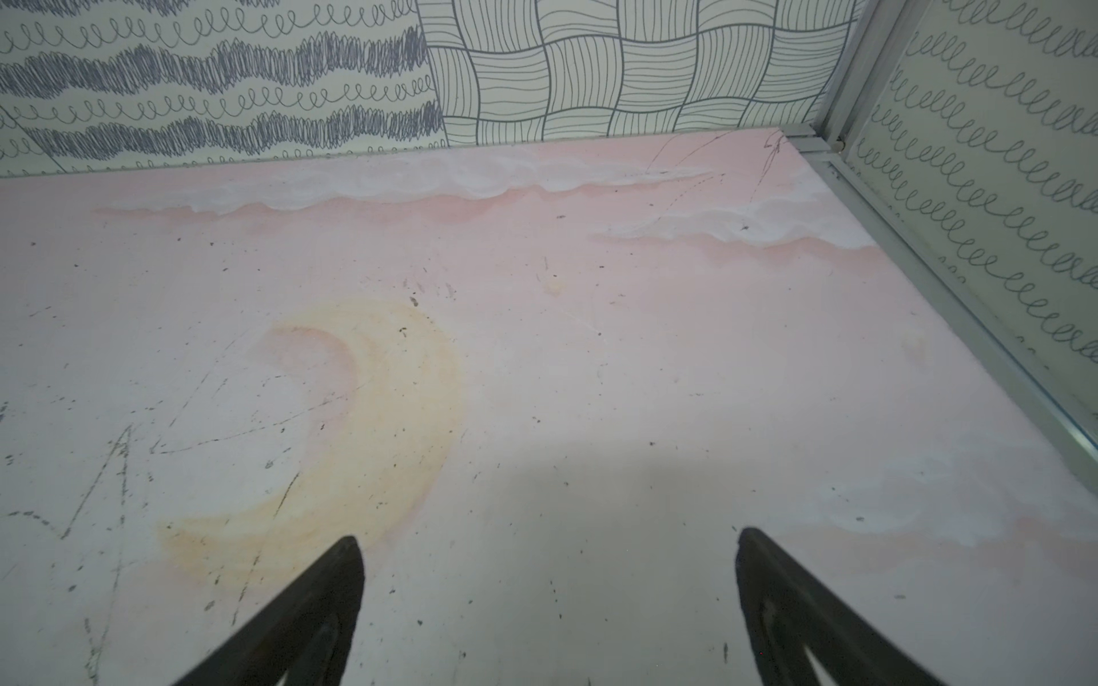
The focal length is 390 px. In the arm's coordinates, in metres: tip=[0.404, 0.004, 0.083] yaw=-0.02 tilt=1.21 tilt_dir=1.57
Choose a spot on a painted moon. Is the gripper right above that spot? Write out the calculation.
Painted moon: pixel (356, 489)
Spot straight below the gripper: (551, 610)
Gap right in the picture: about -0.088 m
Gap up in the picture: about 0.042 m
Picture right, in the arm's axes = (cos(yaw), sin(yaw)) = (cos(-0.02), sin(-0.02)) = (1.000, -0.020)
Picture up, in the arm's axes = (-sin(yaw), cos(yaw)) = (0.020, 1.000)
Move = gap right * picture right + gap up * picture up = -0.088 * (1.000, -0.020) + 0.042 * (0.020, 1.000) = (-0.087, 0.044) m
New position = tip + move = (0.404, 0.004) + (-0.087, 0.044) = (0.317, 0.048) m
Distance to move = sqrt((-0.087)^2 + 0.044^2) = 0.097 m
Lined up (within 0.02 m)? 0.097 >= 0.02, so no
